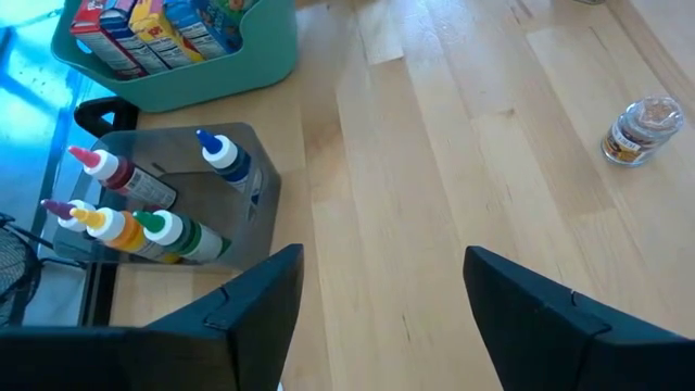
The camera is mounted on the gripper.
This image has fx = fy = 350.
The gripper needs to line up with the green box at x=250, y=70; what side-to-side move does that take? No need to be exact.
Left 5 in
Compute the lateral displacement of the white cap at x=106, y=232 from the center of the fingertips. No need to be exact.
Left 9 in
How far in front of the tool tip does the white cap at x=106, y=232 sit along the gripper's pointing direction, ignoring sideways offset? No need to be exact.
Around 7 in
